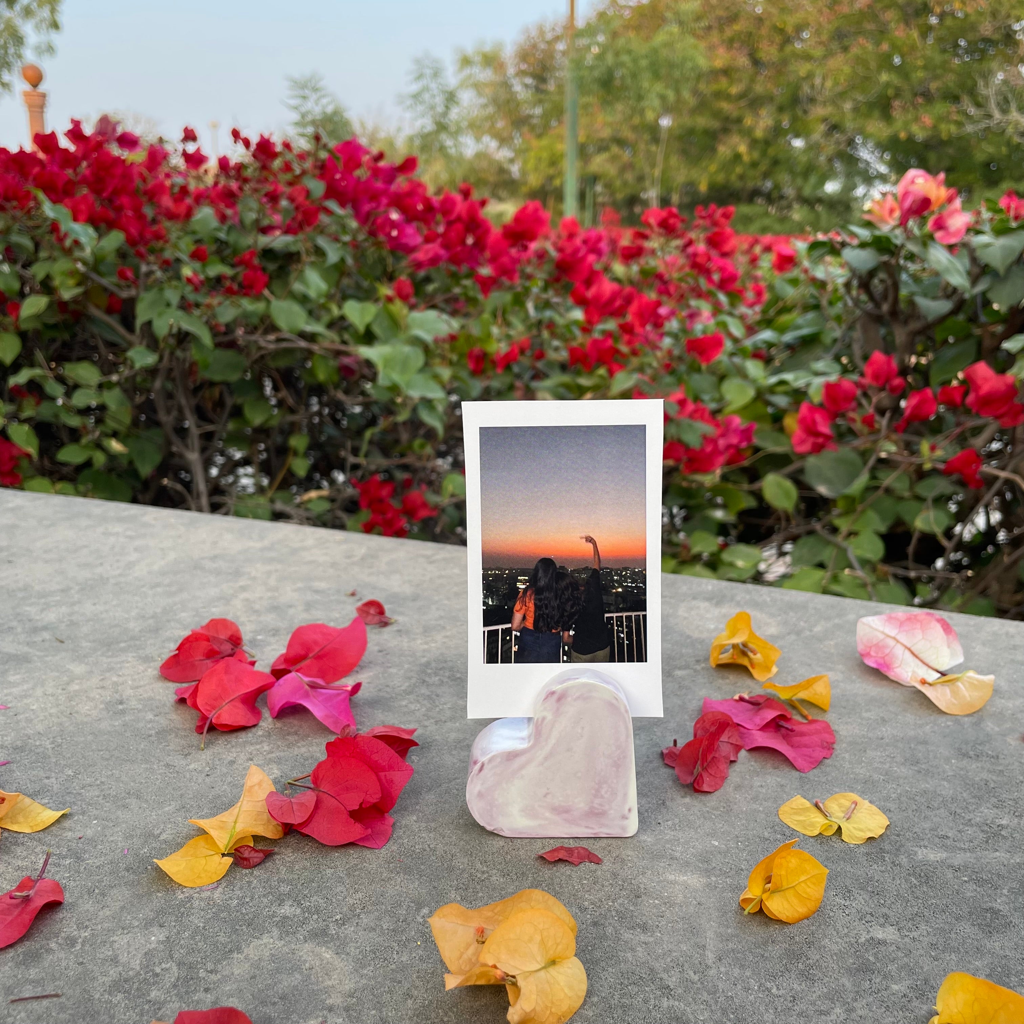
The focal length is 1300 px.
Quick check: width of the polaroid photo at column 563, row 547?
Roughly 52 millimetres.
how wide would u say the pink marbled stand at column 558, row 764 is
Roughly 49 millimetres.
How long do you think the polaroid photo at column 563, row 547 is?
Roughly 86 millimetres.
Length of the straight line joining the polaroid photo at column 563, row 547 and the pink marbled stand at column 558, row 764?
Roughly 58 millimetres.
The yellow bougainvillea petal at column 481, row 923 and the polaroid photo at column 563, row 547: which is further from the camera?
The polaroid photo.
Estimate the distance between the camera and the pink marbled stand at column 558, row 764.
Roughly 341 millimetres.
